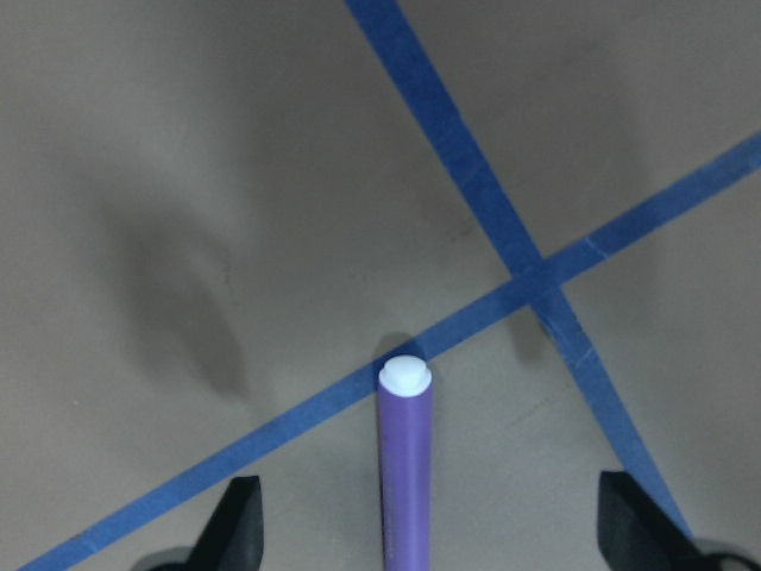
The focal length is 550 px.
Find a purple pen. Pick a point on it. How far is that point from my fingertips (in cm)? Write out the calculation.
Where the fingertips would meet: pixel (426, 485), depth ≈ 16.0 cm
Purple pen: pixel (406, 391), depth ≈ 15.6 cm
Forward = object depth - fingertip depth = 15.6 - 16.0 = -0.4 cm
Right of the fingertips ≈ -0.6 cm
Down from the fingertips ≈ -2.8 cm
Distance = sqrt(forward^2 + right^2 + down^2) = sqrt((-0.4)^2 + (-0.6)^2 + (-2.8)^2) = 2.9 cm
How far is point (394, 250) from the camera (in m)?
0.152
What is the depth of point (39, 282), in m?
0.147
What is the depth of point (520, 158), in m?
0.144
